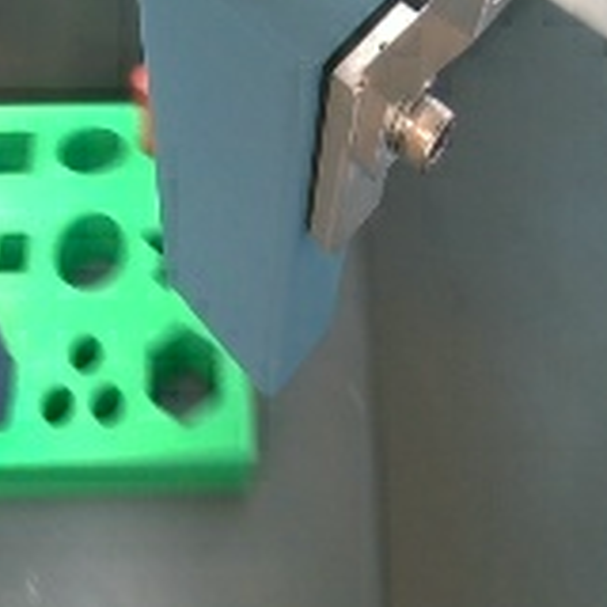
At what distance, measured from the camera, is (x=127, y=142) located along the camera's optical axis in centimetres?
46.0

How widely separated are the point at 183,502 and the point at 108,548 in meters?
0.055

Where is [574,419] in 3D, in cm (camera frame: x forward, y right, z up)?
(36.2, 15.2, -4.8)

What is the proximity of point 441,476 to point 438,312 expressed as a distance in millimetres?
88

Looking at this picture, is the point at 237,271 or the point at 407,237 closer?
the point at 237,271

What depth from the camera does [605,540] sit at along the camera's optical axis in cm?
33.5

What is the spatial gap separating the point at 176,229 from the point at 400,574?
0.963ft

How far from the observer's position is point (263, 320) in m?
0.163

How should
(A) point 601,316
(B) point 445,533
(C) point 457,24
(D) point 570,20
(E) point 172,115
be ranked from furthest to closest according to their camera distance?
(D) point 570,20, (B) point 445,533, (A) point 601,316, (E) point 172,115, (C) point 457,24

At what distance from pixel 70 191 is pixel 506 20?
358 mm

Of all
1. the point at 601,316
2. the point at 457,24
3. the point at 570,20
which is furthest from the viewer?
the point at 570,20

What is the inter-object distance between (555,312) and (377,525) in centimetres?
15.8

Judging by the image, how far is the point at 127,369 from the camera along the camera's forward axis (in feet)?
1.270

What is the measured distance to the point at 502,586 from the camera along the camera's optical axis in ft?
1.187

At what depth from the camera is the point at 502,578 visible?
363mm

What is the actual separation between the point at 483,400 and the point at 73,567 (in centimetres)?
27.9

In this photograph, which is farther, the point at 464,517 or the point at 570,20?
the point at 570,20

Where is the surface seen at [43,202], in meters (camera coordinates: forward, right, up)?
(0.426, -0.197, 0.057)

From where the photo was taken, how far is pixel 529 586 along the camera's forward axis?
0.353 m

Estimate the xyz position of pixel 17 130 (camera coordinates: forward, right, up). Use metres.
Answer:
(0.448, -0.232, 0.104)

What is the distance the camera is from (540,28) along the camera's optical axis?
0.455 meters

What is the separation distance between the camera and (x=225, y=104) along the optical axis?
0.413 ft
